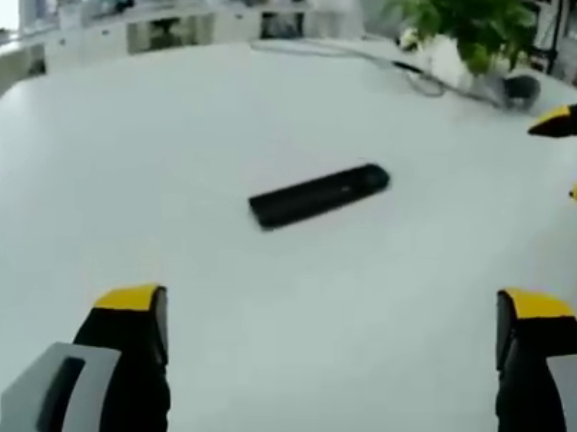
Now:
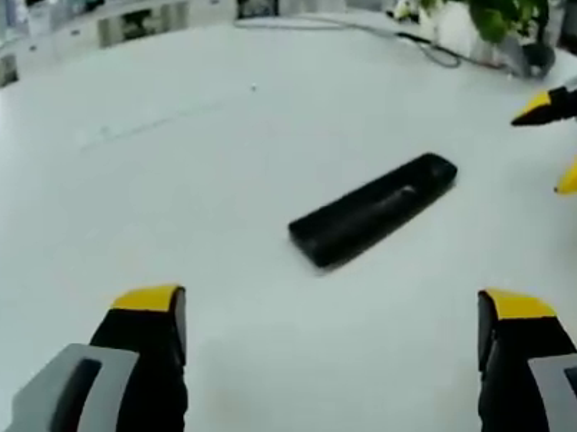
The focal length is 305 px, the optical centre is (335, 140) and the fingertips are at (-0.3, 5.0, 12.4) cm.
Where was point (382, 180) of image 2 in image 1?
[327, 178]
